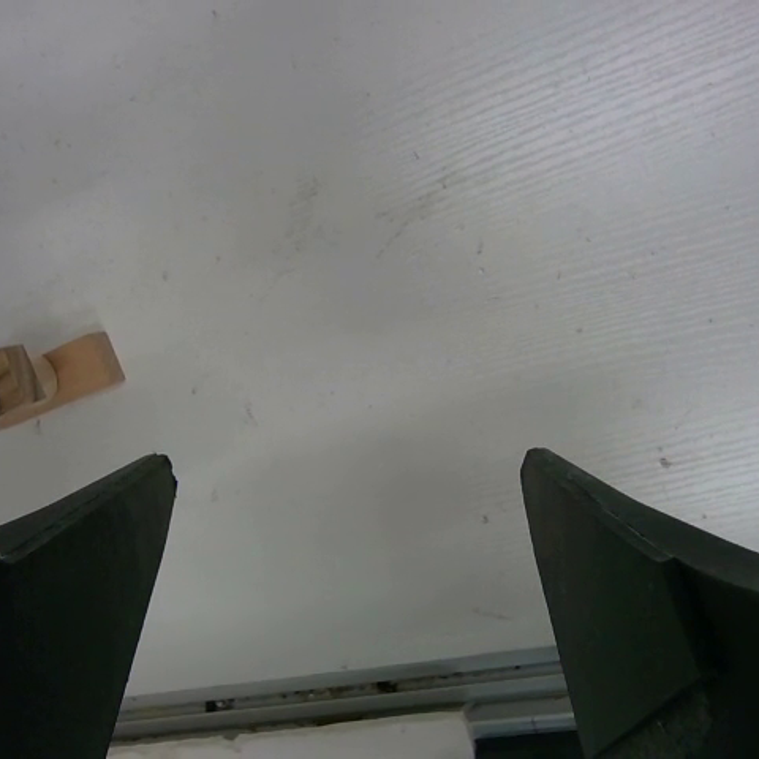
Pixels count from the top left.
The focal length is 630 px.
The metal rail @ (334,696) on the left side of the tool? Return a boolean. True
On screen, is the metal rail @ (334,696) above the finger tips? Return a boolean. False.
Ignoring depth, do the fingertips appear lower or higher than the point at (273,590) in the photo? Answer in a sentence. In the photo, the fingertips appear higher than the point at (273,590).
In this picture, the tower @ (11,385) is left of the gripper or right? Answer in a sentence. Relative to my fingers, the tower @ (11,385) is on my left.
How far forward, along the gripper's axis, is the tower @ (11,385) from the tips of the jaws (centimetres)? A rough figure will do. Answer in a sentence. Along where the gripper points, the separation between its tips and the tower @ (11,385) is 11 centimetres.
